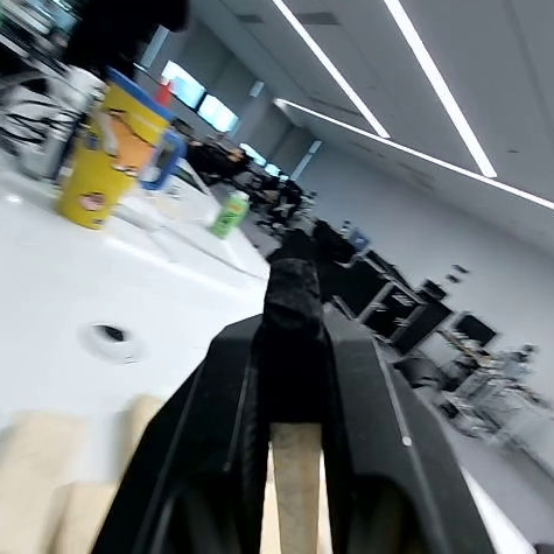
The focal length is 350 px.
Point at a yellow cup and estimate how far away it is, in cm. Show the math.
Location: (127, 125)
Endpoints: (80, 224), (143, 90)
Span in pixels = sqrt((143 - 80)**2 + (224 - 90)**2) = 148 px
True span ~ 20.7 cm
Depth = focal length * true span / span in pixels = 350 * 20.7 / 148 = 49.0 cm
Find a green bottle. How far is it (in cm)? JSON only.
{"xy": [233, 210], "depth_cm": 96.6}
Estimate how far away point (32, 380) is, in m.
0.260
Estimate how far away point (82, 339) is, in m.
0.326
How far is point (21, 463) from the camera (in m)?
0.191
